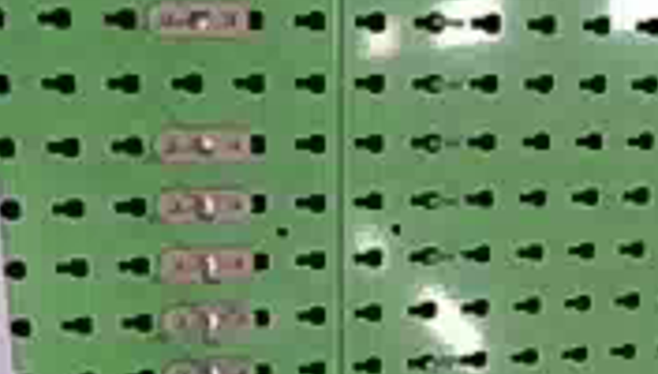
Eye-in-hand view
What depth does the camera see the surface at (x=192, y=353) at (inches)?
27.2 inches.
Please give distance of the surface at (x=9, y=76) from the surface at (x=173, y=334). [inches]
9.6 inches.
please estimate depth for the surface at (x=61, y=274)
[inches]
26.3 inches.
Please tell me the depth of the surface at (x=173, y=334) as seen from the camera. [inches]
27.0 inches.
From where this photo was taken, how far away is the surface at (x=54, y=338) (inches)?
26.5 inches.
The surface at (x=57, y=297): less than 13 inches from camera? (Y/N)
N.
What's the z-distance of the surface at (x=9, y=76) from the camera (inches)?
25.3 inches.
What is the direct line distance between the surface at (x=54, y=338) and the surface at (x=192, y=353) (inches)?
4.5 inches.
